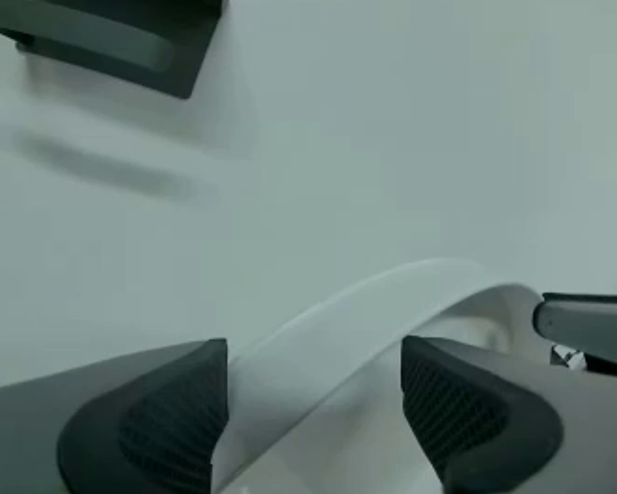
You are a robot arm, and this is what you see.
Checking the spot at (433, 424) against the spot at (314, 148), the one with less depth is the spot at (433, 424).
Depth-wise, the spot at (368, 185) exceeds the spot at (191, 222) by 4.3 centimeters.
From the lens, the spot at (347, 213) is about 30.9 centimeters away.
Measured in 3D, the distance from the spot at (368, 185) to the spot at (433, 424) is 26.0 centimeters.
Measured in 3D, the distance from the spot at (347, 213) to the spot at (191, 222) is 16.5 centimeters.
The spot at (116, 323) lies at a distance from the spot at (314, 148) of about 28.4 centimeters.
The depth of the spot at (120, 327) is 27.9 centimeters.
